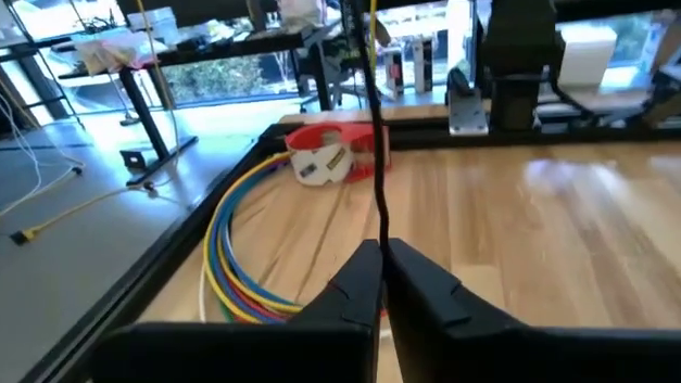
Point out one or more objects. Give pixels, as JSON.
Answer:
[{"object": "cord", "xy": [379, 160]}]

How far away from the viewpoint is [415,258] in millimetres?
84

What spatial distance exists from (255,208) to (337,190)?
0.339ft

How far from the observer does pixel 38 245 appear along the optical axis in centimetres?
194.7

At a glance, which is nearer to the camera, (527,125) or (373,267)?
(373,267)

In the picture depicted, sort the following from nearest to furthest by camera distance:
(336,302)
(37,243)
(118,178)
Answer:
(336,302), (37,243), (118,178)

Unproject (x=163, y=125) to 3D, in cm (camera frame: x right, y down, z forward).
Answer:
(-163.4, -61.0, 322.8)

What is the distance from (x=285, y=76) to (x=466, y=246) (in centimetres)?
339.1

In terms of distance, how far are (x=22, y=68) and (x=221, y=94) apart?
1959mm

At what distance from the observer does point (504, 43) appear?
0.399 meters

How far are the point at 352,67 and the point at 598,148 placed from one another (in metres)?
2.520

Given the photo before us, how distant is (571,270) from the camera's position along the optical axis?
283mm

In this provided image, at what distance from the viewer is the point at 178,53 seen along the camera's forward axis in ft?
5.880

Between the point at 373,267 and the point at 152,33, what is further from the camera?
the point at 152,33

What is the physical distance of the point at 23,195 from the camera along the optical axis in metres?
2.507

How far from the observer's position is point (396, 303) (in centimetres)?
8.1

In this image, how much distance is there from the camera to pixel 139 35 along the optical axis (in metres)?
1.921

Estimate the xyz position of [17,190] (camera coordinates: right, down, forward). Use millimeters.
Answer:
(-2423, -7, 2611)
